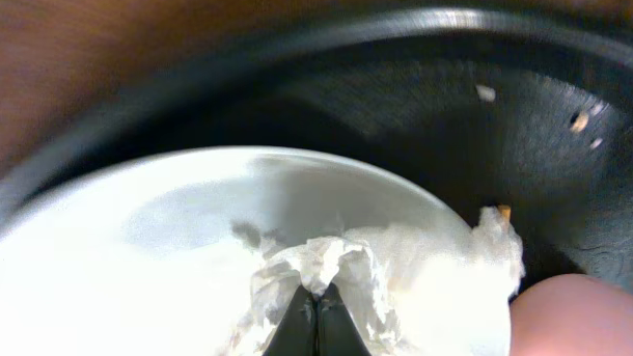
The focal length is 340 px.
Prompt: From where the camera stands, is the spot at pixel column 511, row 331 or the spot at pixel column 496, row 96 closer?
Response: The spot at pixel column 496, row 96

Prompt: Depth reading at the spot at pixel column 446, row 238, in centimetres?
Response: 11.5 cm

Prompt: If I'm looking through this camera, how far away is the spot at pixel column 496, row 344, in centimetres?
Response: 12.6 cm

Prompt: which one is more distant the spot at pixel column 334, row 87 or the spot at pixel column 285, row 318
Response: The spot at pixel column 334, row 87

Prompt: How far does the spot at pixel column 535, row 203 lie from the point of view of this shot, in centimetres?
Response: 12.0 cm

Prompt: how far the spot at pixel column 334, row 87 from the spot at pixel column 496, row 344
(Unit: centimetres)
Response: 11.4 cm

